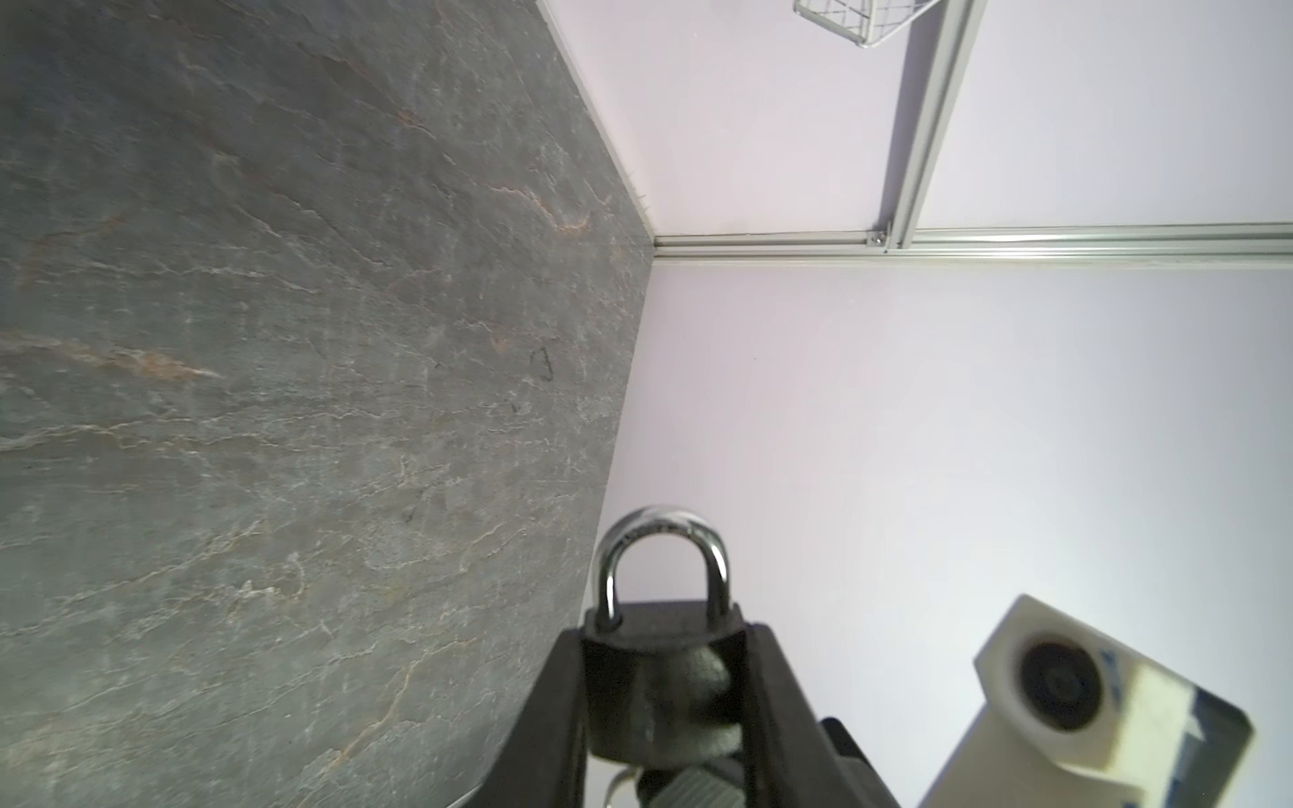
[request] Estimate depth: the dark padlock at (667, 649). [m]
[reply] Around 0.08 m.
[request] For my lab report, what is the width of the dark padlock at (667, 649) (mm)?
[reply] Looks like 30 mm.
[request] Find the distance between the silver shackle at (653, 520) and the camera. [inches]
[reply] Estimated at 3 in.
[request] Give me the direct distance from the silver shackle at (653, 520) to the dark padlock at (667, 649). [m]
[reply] Around 0.02 m, point to point.
